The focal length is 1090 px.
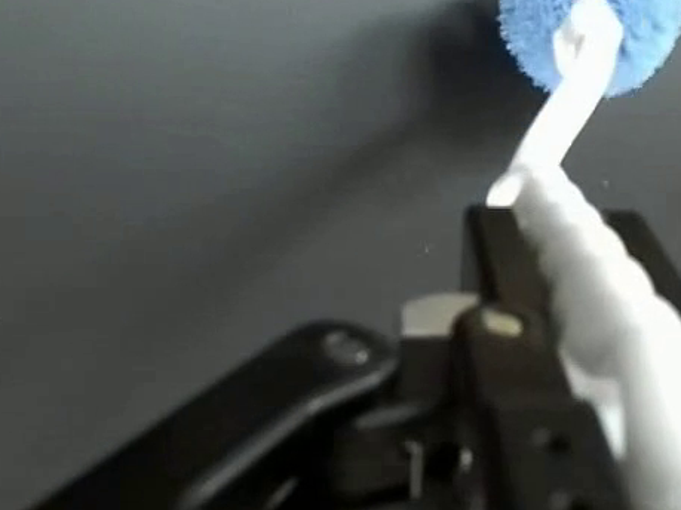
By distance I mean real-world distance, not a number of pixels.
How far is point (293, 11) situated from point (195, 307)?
0.102 metres

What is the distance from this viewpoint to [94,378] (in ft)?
1.064

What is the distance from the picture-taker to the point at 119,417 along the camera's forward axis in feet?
1.077

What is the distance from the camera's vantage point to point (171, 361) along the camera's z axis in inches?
13.21

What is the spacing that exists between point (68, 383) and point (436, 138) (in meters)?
0.150

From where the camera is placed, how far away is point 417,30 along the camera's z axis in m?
0.379

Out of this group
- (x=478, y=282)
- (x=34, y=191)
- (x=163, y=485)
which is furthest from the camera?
(x=34, y=191)

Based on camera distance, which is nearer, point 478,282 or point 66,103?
point 478,282

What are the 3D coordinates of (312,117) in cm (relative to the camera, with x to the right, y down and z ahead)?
(-0.9, -4.6, 35.8)

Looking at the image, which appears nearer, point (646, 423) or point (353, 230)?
point (646, 423)

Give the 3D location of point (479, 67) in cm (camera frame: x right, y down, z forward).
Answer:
(5.1, -6.9, 39.2)

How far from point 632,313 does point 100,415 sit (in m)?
0.224

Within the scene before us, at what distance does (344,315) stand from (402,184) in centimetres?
5.0

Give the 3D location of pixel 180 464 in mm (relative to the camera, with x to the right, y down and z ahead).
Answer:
(-15, 19, 103)

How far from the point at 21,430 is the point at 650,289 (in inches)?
8.71

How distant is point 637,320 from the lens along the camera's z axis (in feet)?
0.426

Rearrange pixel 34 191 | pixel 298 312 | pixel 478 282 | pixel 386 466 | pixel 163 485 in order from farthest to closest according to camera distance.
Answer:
pixel 298 312 > pixel 34 191 > pixel 478 282 > pixel 386 466 > pixel 163 485

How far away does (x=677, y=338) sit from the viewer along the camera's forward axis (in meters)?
0.127

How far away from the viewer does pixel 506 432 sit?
10.1cm

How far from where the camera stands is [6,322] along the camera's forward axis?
312 mm

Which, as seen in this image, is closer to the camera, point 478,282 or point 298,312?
point 478,282

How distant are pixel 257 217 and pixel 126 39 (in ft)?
0.227

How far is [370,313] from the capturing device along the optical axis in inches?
14.57
